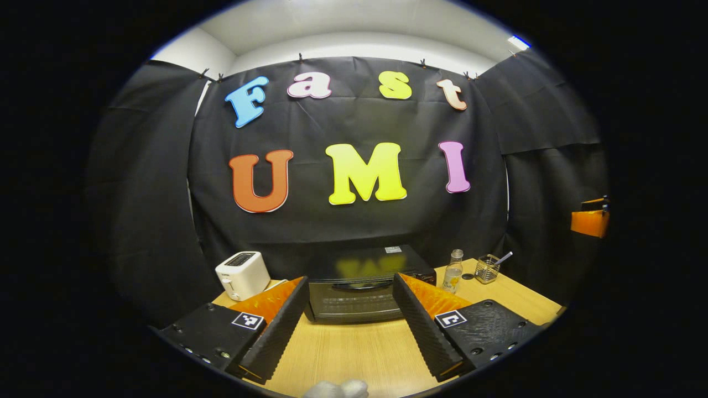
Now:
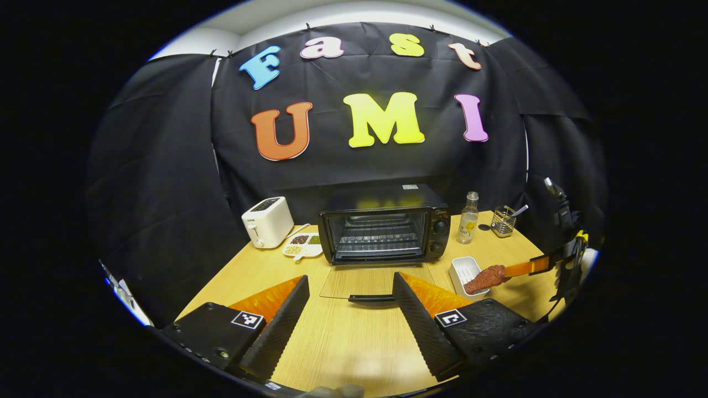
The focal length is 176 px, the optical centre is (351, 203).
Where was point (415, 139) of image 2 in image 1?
[397, 195]
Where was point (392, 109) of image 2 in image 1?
[375, 162]
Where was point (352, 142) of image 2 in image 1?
[332, 199]
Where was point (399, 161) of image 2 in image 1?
[380, 218]
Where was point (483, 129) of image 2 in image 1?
[465, 177]
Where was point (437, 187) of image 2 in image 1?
[418, 242]
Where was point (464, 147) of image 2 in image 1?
[446, 200]
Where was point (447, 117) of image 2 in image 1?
[430, 169]
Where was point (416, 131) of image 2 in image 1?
[399, 187]
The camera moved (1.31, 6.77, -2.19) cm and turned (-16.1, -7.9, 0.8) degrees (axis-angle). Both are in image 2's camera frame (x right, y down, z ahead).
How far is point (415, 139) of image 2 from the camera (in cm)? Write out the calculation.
Match in image 1: (397, 195)
Lens distortion: too large to triangulate
Estimated depth ≈ 65.9 cm
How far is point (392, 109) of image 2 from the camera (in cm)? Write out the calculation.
Match in image 1: (375, 162)
Lens distortion: too large to triangulate
Estimated depth ≈ 63.0 cm
